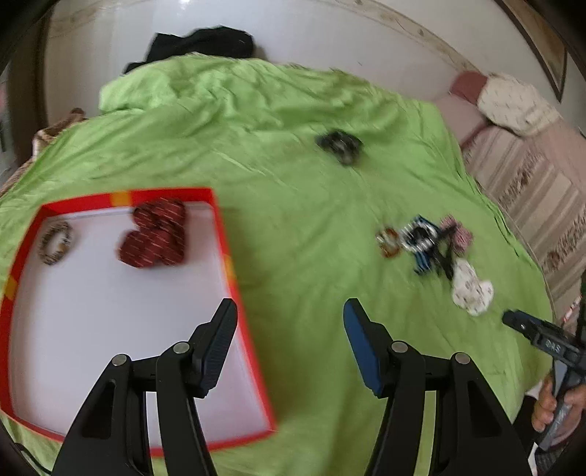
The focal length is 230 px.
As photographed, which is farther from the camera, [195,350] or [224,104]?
[224,104]

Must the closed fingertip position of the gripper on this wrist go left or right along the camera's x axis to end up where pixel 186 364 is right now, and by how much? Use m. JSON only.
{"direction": "left", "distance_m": 0.040}

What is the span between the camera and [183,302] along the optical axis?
177 millimetres

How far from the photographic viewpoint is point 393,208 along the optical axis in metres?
0.380

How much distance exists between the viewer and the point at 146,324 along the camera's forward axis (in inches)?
5.93

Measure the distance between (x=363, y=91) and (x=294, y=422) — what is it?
2.312ft

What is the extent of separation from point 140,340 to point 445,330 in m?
0.321

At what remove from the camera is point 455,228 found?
31.9cm

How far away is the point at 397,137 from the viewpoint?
0.547 meters

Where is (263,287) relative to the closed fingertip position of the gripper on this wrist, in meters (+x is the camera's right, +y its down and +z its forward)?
(-0.027, 0.007, 0.084)

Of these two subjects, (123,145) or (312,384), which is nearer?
(312,384)

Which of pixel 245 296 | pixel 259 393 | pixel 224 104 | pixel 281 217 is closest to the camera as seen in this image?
pixel 259 393

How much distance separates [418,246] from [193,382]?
0.331 meters

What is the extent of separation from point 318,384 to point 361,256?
0.543 feet

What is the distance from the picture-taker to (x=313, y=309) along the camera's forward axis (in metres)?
0.209

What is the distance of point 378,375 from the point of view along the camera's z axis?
0.212ft

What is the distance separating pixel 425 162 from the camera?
50.6 cm

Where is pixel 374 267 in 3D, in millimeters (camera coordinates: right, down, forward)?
(102, 28, 264)

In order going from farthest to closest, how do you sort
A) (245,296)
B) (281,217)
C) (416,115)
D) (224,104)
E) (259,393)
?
(416,115), (224,104), (281,217), (245,296), (259,393)

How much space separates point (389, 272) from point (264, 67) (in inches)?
21.53

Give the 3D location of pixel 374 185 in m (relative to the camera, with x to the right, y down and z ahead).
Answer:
(0.167, -0.120, 0.420)

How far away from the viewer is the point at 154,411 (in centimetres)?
10.8

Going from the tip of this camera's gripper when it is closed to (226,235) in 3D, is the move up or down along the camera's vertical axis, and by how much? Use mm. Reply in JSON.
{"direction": "up", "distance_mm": 45}

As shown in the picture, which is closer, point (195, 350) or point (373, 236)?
point (195, 350)

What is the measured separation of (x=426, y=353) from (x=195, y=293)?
9.54 inches

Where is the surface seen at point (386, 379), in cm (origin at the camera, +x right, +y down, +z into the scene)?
(3.2, 4.6, 6.2)

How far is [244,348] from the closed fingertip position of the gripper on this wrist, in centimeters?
5.6
